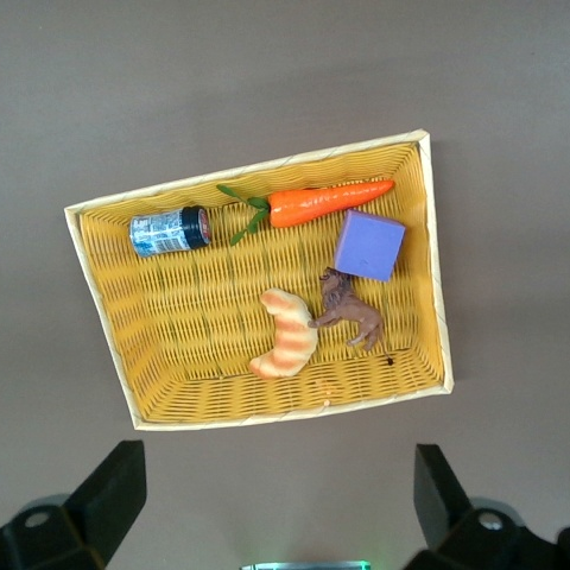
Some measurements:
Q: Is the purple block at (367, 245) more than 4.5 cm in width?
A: yes
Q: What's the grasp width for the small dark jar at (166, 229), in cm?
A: approximately 4.3 cm
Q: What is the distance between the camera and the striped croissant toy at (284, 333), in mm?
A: approximately 547 mm
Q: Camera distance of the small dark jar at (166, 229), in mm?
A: approximately 502 mm
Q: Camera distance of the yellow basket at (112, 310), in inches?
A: approximately 21.1 in
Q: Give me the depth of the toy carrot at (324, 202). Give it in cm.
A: approximately 50.6 cm
